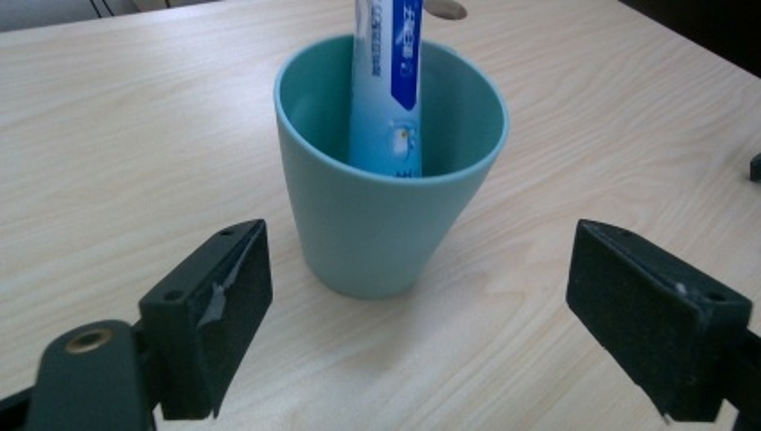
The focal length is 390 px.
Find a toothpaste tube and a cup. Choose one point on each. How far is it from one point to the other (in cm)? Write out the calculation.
Toothpaste tube: pixel (384, 123), depth ≈ 14.0 cm
Cup: pixel (374, 219), depth ≈ 13.7 cm
Difference across the image ≈ 3.5 cm
Depth difference = 14.0 − 13.7 = 0.3 cm
Straight-line distance = √(difference across the image² + depth difference²) = √(3.5² + 0.3²) = 3.5 cm
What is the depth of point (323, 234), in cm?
15.9
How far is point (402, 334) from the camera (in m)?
0.20
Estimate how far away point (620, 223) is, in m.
0.26
